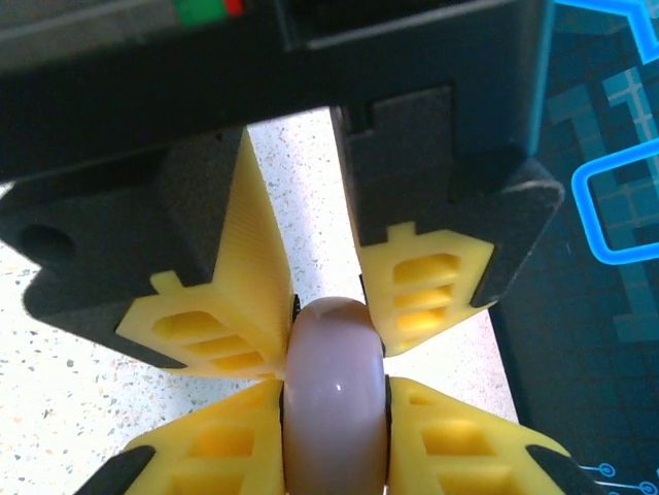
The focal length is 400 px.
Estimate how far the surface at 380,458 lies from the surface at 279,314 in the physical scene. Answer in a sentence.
A straight line from the surface at 279,314 to the surface at 380,458 would be 3.4 cm long.
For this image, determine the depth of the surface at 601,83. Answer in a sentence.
The camera depth at the surface at 601,83 is 48.7 cm.
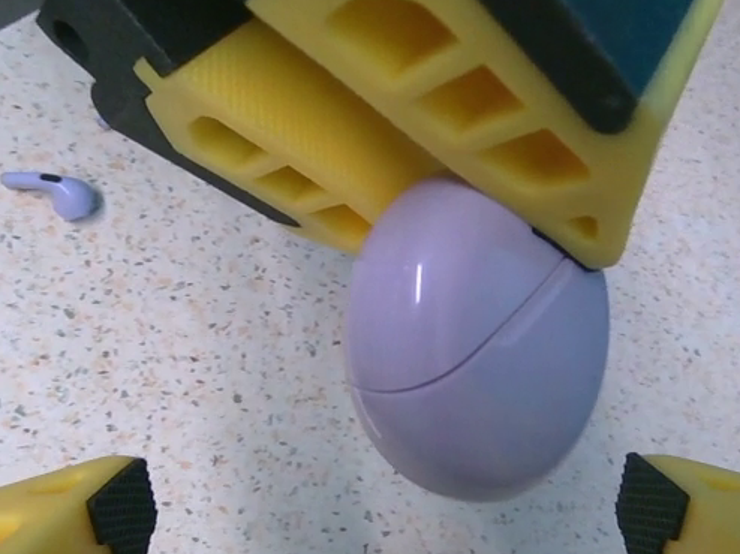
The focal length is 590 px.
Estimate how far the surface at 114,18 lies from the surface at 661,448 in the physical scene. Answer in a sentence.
A straight line from the surface at 661,448 to the surface at 114,18 would be 32.1 cm long.
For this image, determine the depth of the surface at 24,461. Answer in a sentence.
The camera depth at the surface at 24,461 is 20.0 cm.
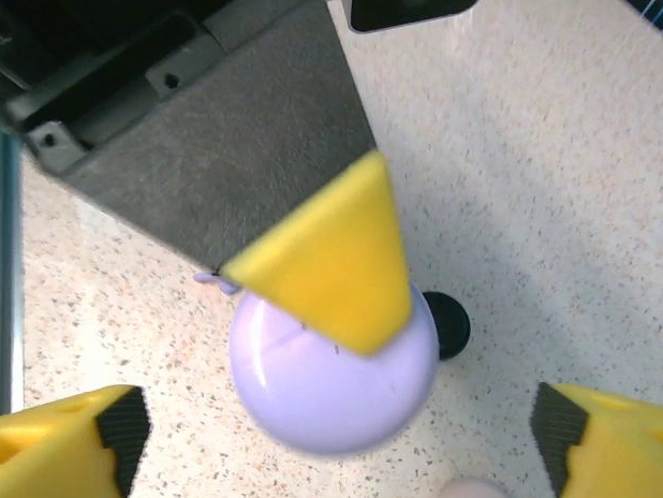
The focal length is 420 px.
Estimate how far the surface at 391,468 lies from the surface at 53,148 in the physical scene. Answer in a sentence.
A straight line from the surface at 53,148 to the surface at 391,468 would be 25.2 cm long.
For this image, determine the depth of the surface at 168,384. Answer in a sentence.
The camera depth at the surface at 168,384 is 27.6 cm.
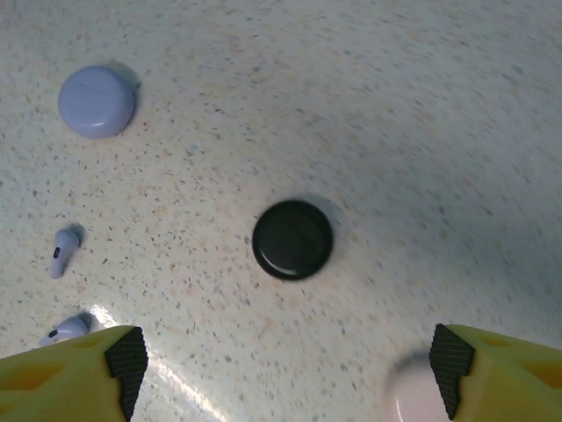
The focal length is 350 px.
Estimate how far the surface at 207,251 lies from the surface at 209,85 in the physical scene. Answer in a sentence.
A straight line from the surface at 209,85 to the surface at 207,251 would be 11.4 cm long.
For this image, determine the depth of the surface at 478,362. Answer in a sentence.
The camera depth at the surface at 478,362 is 7.2 cm.
